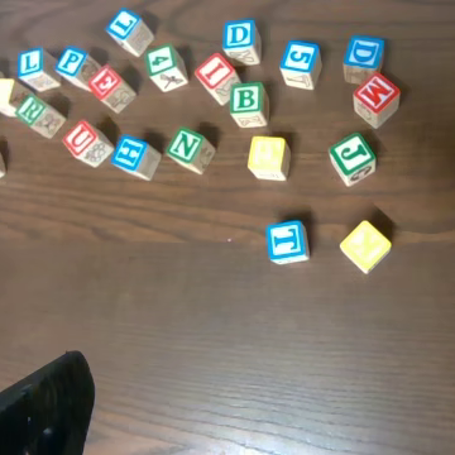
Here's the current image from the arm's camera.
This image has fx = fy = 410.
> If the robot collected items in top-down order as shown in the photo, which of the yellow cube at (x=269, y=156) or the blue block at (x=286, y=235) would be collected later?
the blue block
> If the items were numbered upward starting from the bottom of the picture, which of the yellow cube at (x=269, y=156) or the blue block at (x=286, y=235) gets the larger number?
the yellow cube
